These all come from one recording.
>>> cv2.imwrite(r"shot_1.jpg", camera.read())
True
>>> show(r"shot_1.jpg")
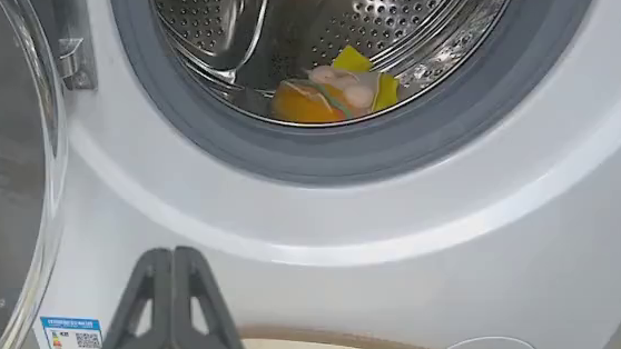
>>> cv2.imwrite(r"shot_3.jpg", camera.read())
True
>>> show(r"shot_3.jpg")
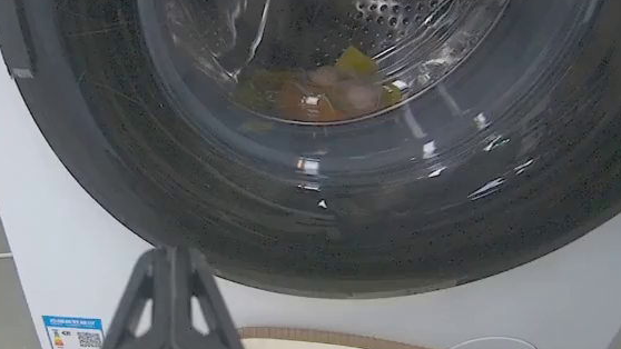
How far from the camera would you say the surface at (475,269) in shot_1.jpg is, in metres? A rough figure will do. 0.54 meters
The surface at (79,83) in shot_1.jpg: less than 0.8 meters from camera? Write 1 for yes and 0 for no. 1
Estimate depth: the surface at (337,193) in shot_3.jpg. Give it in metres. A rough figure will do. 0.46 meters
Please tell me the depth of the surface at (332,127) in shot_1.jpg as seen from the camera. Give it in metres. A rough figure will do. 0.53 meters
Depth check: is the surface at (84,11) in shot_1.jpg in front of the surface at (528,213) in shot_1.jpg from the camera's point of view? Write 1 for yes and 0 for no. 1
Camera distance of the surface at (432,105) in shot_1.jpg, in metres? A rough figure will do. 0.50 meters
